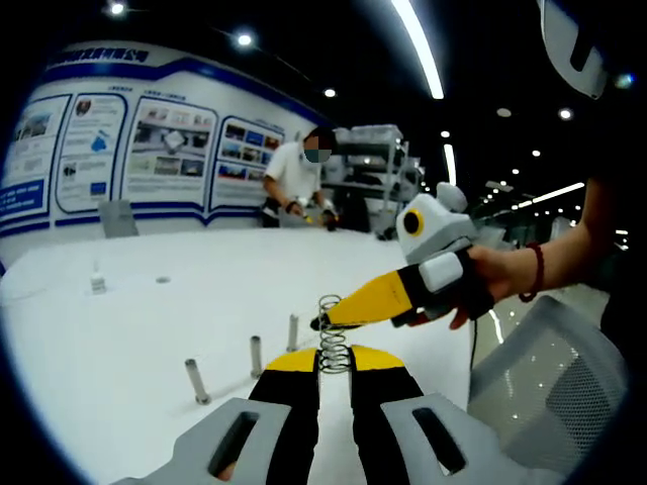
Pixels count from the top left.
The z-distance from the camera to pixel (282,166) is 1.485 metres.
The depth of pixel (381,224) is 2.363 metres.
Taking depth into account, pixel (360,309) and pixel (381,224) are 2.339 metres apart.
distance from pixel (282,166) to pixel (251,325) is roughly 1.393 metres
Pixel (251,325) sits 0.318 metres from the camera.
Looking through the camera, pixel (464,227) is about 0.174 metres away.
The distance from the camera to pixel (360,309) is 0.119 metres.
